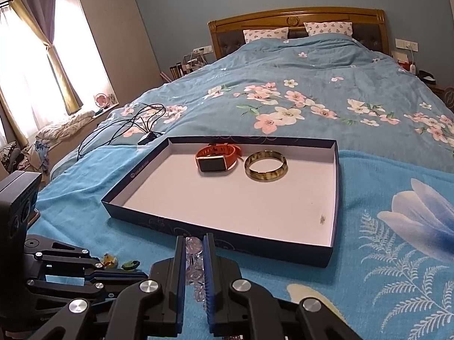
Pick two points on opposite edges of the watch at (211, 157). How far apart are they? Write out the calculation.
Real size ≈ 6.9 cm
Edges: (195, 159), (240, 156)
Size in pixels = √((240 − 195)² + (159 − 156)²) = 45 px
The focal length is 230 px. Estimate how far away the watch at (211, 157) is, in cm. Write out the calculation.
Depth = focal length × real size / size in pixels = 230 × 6.9 / 45 = 35.3 cm
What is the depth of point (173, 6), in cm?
206.4
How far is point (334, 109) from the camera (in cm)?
59.8
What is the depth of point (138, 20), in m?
2.332
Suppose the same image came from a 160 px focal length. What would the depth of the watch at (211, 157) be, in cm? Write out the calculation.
Depth = focal length × real size / size in pixels = 160 × 6.9 / 45 = 24.5 cm
